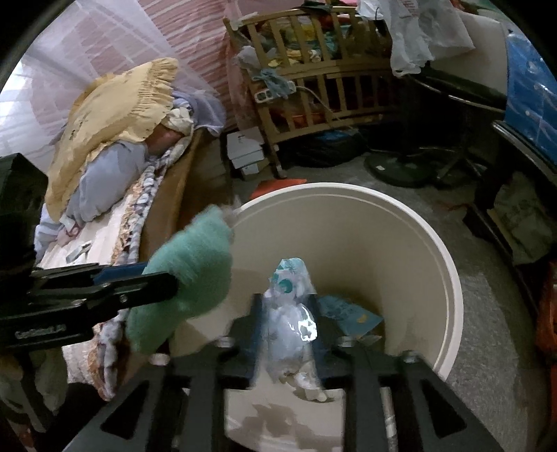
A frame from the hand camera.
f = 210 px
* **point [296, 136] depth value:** 93.3 cm
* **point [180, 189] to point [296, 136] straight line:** 75.9 cm
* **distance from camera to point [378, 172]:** 87.4 cm
